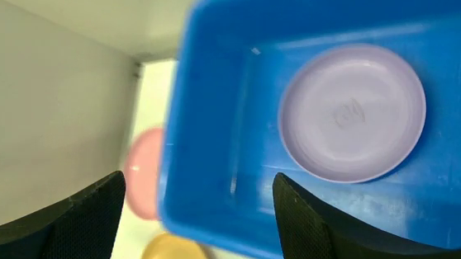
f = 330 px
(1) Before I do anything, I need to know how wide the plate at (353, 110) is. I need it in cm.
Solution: Roughly 19.7 cm.
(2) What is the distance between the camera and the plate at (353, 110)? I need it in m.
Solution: It's about 0.464 m away.
